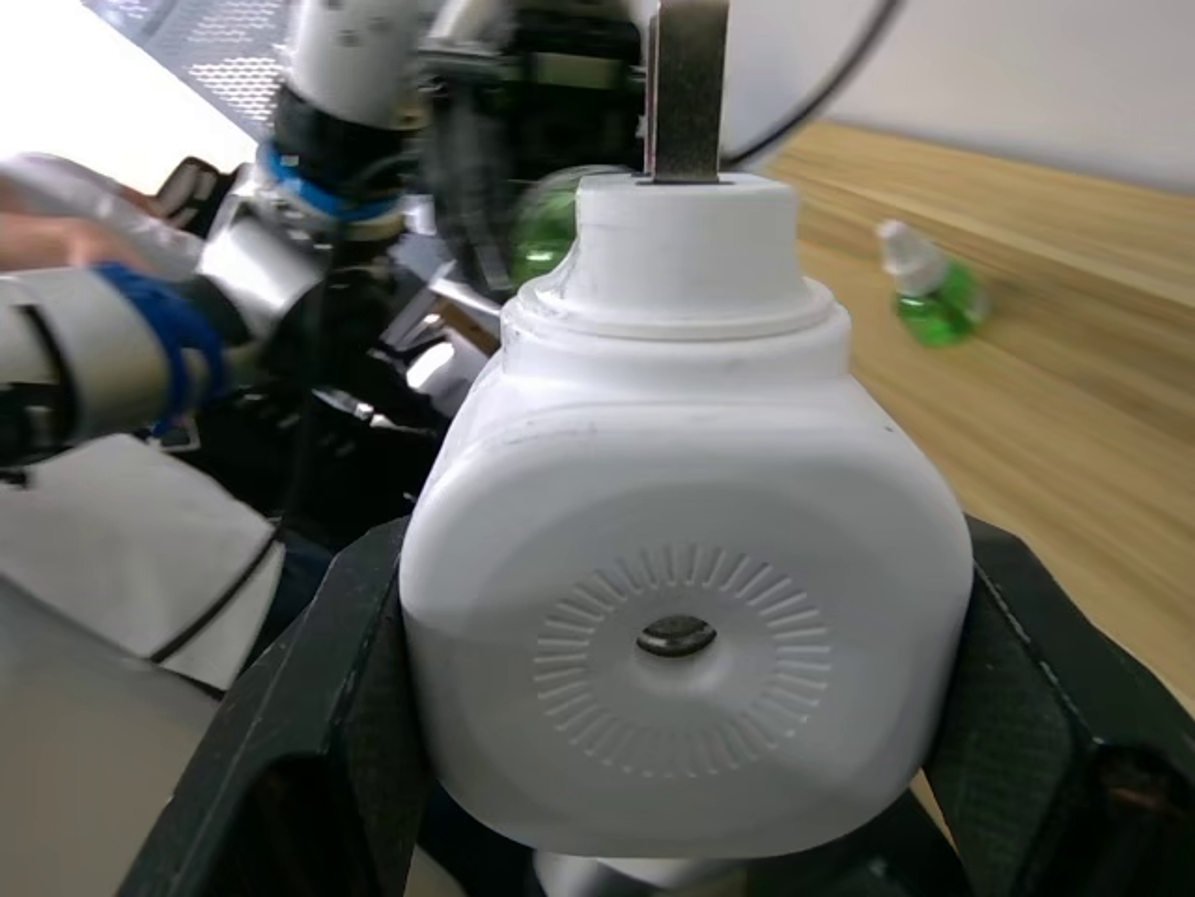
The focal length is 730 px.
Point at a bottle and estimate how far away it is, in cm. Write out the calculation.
Location: (943, 303)
Edge pixels: (896, 309), (947, 258)
Span in the image = sqrt((947 - 896)**2 + (309 - 258)**2) = 72 px
Physical span ~ 3.6 cm
Distance = focal length * physical span / span in the image = 730 * 3.6 / 72 = 36.5 cm
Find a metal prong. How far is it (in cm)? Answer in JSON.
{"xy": [686, 56], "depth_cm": 6.9}
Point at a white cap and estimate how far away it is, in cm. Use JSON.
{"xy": [919, 266], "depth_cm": 36.4}
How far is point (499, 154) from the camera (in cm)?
17.0
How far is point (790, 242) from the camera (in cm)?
6.9
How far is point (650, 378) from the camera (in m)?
0.07
